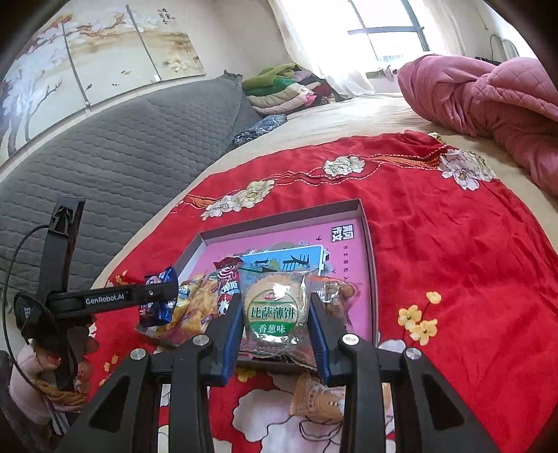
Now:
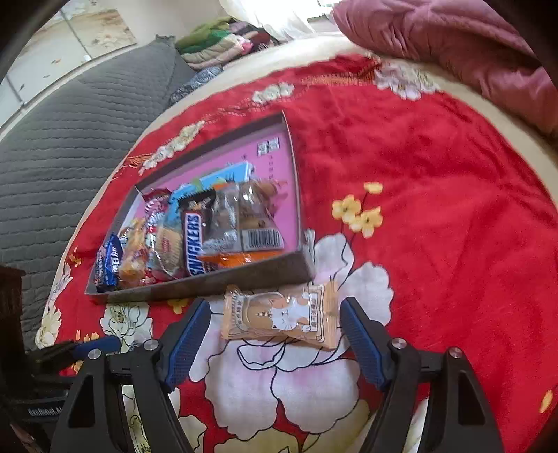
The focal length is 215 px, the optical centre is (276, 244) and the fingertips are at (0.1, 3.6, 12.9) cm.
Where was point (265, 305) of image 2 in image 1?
[336, 396]
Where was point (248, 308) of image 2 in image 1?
[321, 397]
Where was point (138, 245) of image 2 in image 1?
[209, 308]
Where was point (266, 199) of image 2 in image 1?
[345, 300]
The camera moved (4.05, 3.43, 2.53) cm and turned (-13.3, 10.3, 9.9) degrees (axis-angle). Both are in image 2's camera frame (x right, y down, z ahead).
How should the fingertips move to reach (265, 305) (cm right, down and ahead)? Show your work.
In image 1: (336, 396)
Lens distortion: too large to triangulate
Estimated depth ≈ 12.3 cm
Right of the camera = (x - centre x) * depth / focal length = (265 - 276) * 12.3 / 215 = -0.6 cm
Down from the camera = (y - centre y) * depth / focal length = (305 - 244) * 12.3 / 215 = 3.5 cm
From the fingertips = (right, down, depth) - fingertips = (-0.6, 3.5, 12.3) - (0.1, 3.6, 12.9) = (-0.7, -0.1, -0.6) cm
Between the fingers? yes
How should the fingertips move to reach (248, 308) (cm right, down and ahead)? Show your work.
In image 1: (321, 397)
Lens distortion: too large to triangulate
Estimated depth ≈ 12.6 cm
Right of the camera ≈ -1.7 cm
Down from the camera ≈ 4.0 cm
From the fingertips = (right, down, depth) - fingertips = (-1.7, 4.0, 12.6) - (0.1, 3.6, 12.9) = (-1.8, 0.4, -0.3) cm
Between the fingers? yes
